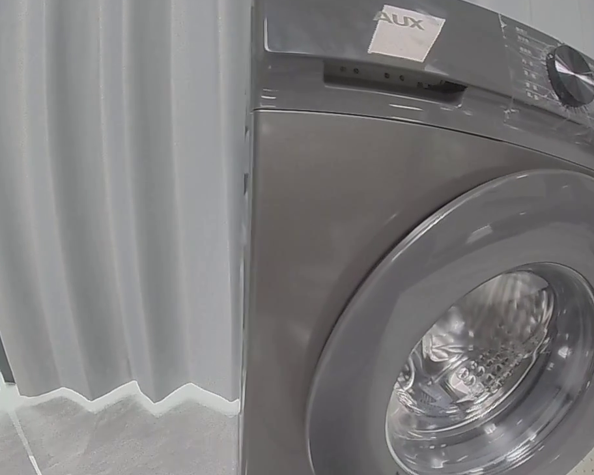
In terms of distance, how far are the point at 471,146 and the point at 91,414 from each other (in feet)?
3.421

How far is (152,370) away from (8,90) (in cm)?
84.2

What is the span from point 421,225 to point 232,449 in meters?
0.755

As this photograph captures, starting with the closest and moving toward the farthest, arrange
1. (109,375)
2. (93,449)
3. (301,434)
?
(301,434), (93,449), (109,375)

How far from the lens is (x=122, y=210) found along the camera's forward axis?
757mm

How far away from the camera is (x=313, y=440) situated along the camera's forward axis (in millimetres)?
293

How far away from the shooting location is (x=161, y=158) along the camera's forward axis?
77.4 cm

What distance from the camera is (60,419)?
713 mm

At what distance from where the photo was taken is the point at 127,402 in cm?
84.4

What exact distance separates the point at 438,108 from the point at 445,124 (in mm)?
14

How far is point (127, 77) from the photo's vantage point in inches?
26.98

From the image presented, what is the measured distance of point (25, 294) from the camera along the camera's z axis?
728 millimetres

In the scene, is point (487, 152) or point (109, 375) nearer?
point (487, 152)

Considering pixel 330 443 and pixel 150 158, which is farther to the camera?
pixel 150 158

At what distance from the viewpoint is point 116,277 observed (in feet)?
2.636

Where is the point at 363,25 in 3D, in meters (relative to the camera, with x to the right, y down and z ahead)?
(0.056, -0.165, 0.252)

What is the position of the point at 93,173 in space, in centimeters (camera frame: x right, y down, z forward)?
(-48.6, -17.7, 74.4)

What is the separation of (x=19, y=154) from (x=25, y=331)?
491mm

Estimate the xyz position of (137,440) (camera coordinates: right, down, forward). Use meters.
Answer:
(-0.401, 0.519, 0.702)

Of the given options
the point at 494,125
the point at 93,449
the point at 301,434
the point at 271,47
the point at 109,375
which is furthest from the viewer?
the point at 109,375

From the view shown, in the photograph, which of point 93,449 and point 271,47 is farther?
point 93,449

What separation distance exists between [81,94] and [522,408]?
3.485 feet

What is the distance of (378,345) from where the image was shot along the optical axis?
28.6cm
